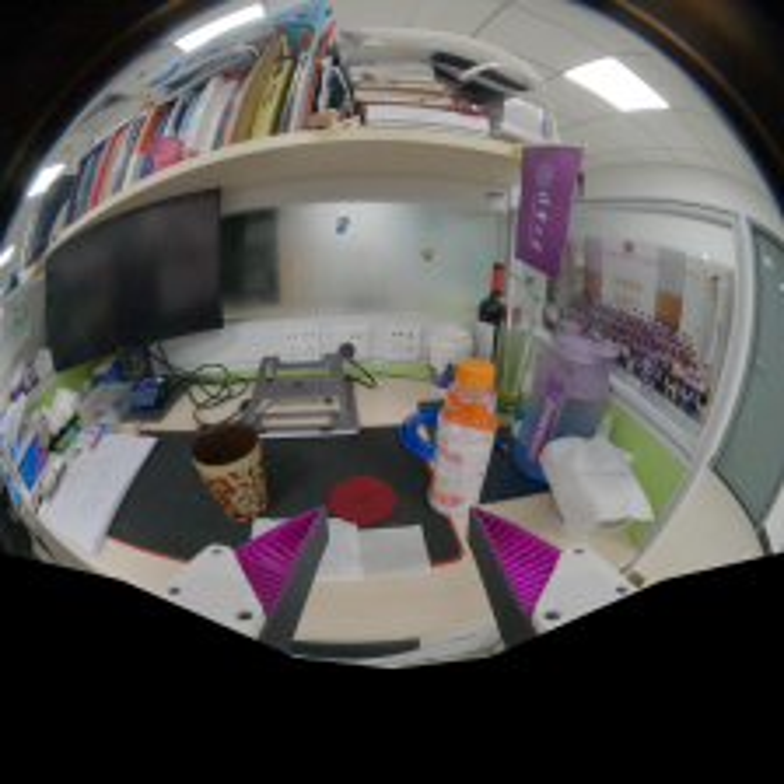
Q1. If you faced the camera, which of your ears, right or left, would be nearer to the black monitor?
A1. Right

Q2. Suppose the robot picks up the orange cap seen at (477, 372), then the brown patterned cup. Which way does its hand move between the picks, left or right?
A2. Left

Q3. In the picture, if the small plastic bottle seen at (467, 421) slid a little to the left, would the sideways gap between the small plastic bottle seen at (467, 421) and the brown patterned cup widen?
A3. No

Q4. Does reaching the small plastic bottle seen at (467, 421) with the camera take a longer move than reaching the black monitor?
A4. No

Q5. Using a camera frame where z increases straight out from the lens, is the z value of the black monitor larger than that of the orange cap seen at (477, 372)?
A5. Yes

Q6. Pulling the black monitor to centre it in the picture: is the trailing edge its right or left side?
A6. Left

